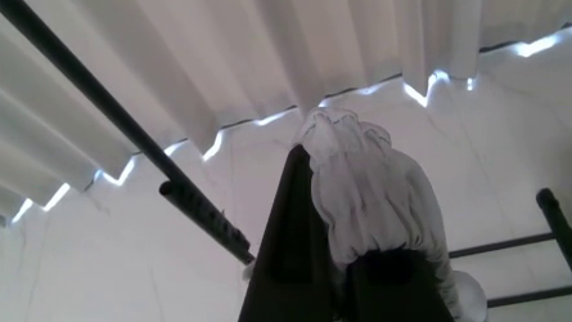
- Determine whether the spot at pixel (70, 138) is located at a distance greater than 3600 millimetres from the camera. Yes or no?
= no
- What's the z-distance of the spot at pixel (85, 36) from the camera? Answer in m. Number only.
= 1.169
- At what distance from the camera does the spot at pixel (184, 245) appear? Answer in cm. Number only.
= 140.2
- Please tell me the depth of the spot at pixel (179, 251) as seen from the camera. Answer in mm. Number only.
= 1397
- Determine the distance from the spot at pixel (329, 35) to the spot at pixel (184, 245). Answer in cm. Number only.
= 83.7
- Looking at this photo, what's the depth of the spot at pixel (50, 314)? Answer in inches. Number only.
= 55.5
